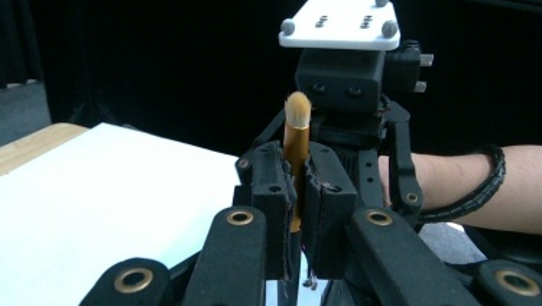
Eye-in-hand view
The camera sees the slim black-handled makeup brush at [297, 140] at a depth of 3.7in.
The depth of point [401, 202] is 6.0in.
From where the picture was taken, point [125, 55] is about 50.9in away.
